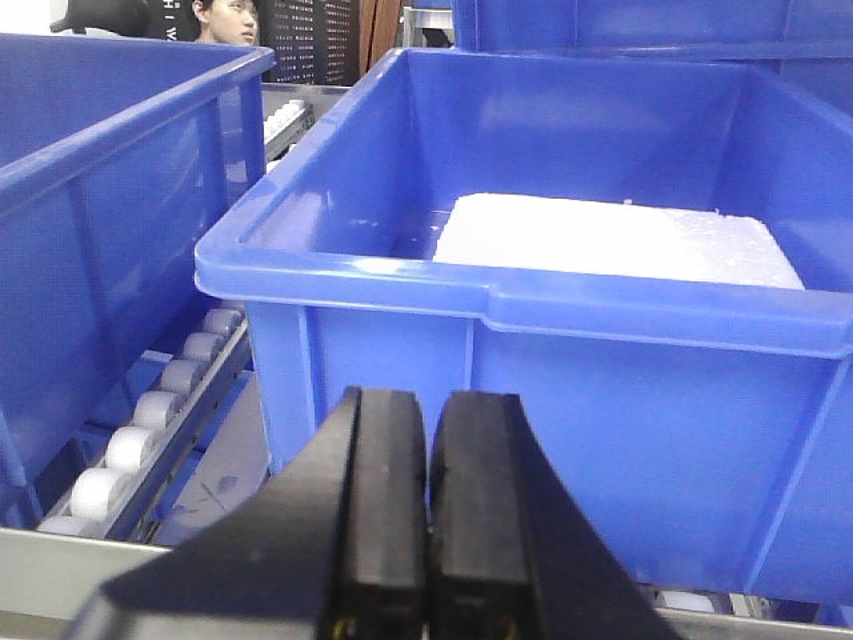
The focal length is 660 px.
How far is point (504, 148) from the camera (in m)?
0.673
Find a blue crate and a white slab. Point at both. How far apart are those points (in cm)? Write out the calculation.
Blue crate: pixel (561, 360), depth ≈ 26.2 cm
White slab: pixel (613, 242), depth ≈ 48.9 cm
Difference across the image ≈ 11.1 cm
Depth difference = 48.9 − 26.2 = 22.7 cm
Straight-line distance = √(difference across the image² + depth difference²) = √(11.1² + 22.7²) = 25.3 cm
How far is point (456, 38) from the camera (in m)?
0.673
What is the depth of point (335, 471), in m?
0.087
